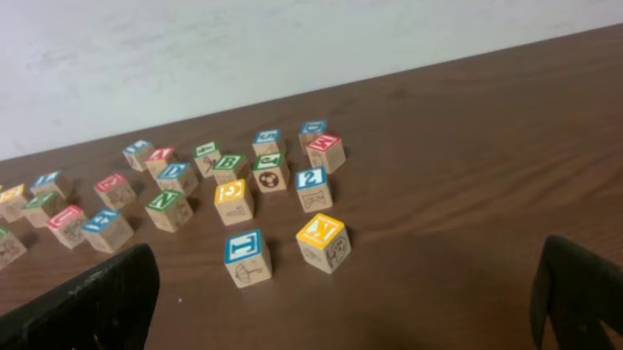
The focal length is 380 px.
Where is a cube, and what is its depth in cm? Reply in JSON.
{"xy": [322, 237], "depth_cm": 29.4}
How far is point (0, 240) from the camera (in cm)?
38.9
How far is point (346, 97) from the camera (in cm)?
57.4
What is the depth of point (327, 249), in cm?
29.0
